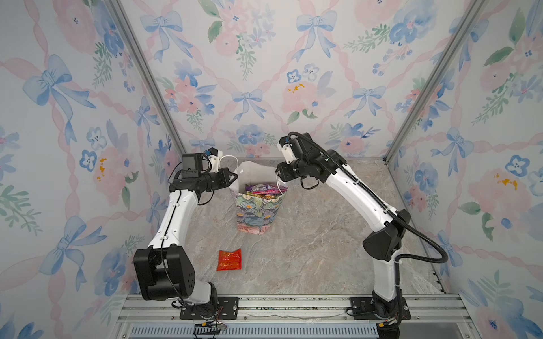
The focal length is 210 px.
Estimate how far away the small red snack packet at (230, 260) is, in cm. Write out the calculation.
Physical span: about 9.8 cm
Edges: (218, 260), (242, 259)
Apparent span = sqrt((242 - 218)^2 + (260 - 259)^2) = 24 px
Depth = focal length * physical span / apparent span = 210 * 9.8 / 24 = 85.8 cm
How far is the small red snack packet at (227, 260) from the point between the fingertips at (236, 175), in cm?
34.4
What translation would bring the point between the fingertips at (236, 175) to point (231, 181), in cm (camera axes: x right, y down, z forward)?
-1.1, 2.3, -4.2
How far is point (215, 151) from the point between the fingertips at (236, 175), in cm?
12.7
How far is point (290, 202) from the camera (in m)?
1.047
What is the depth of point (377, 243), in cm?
51.4
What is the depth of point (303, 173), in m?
0.655
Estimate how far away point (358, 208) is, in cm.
53.6
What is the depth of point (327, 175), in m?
0.552
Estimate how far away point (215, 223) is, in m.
0.969
